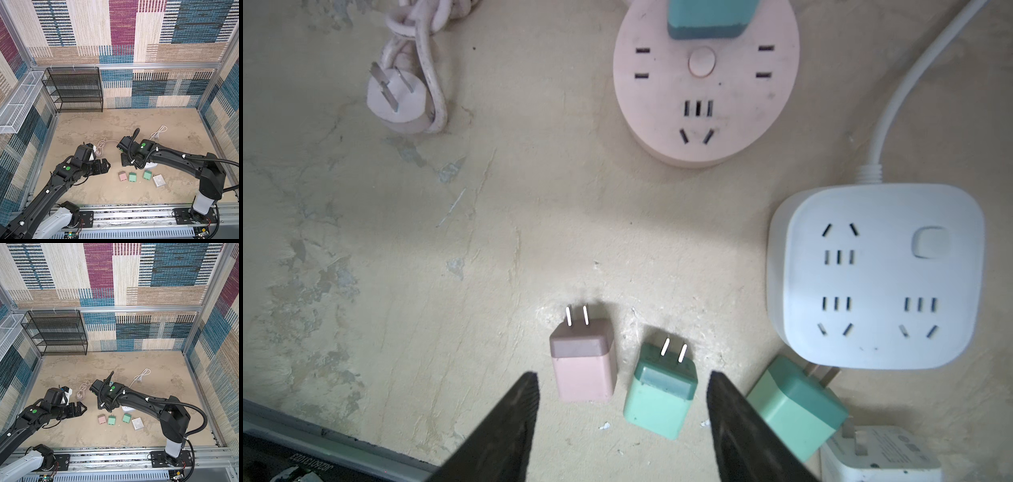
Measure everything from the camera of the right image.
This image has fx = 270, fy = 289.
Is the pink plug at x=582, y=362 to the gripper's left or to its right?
Left.
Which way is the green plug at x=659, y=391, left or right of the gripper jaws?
Right.
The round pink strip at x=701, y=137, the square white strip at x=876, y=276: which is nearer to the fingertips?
The round pink strip.
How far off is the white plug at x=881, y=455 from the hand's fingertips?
18.8 centimetres.
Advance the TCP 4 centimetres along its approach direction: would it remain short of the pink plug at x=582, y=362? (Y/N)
Y.
